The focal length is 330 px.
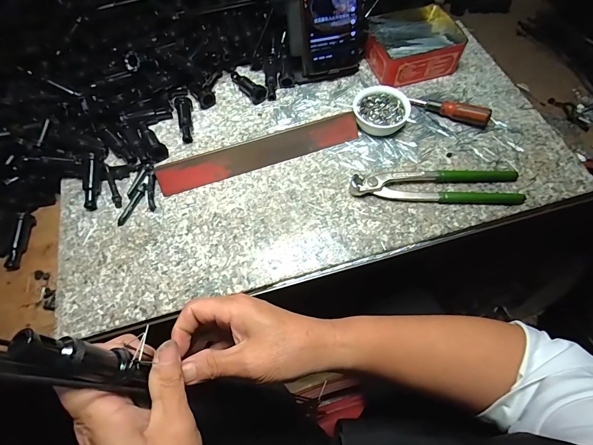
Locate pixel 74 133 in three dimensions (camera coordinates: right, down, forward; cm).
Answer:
(-29.3, -11.7, 43.2)

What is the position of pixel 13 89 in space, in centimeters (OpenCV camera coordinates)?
(-37.4, -17.6, 43.3)

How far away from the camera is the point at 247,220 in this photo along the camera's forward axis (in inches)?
15.26

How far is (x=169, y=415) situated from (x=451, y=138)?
436mm

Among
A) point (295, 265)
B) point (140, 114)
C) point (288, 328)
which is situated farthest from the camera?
point (140, 114)

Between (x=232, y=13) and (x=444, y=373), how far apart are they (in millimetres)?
520

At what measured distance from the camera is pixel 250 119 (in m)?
0.464

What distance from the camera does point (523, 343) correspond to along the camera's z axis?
283 mm

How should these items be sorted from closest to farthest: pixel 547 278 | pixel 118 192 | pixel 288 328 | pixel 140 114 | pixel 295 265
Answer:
pixel 288 328 < pixel 295 265 < pixel 118 192 < pixel 140 114 < pixel 547 278

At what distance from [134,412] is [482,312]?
865 millimetres

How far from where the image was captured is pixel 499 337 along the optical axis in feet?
0.943

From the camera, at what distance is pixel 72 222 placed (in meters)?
0.393

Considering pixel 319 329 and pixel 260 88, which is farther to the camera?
pixel 260 88

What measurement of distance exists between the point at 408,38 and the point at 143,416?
0.567 metres

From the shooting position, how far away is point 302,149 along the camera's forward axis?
0.425 metres

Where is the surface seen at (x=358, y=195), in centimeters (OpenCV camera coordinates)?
(7.4, -3.3, 39.5)

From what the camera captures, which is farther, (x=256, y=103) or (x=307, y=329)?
(x=256, y=103)

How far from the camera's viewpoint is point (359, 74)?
0.505 meters

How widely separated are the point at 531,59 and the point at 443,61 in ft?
0.769

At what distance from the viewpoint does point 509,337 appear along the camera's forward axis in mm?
289

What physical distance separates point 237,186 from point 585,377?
0.371m

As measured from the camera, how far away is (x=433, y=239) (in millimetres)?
374

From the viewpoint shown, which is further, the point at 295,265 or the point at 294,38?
the point at 294,38
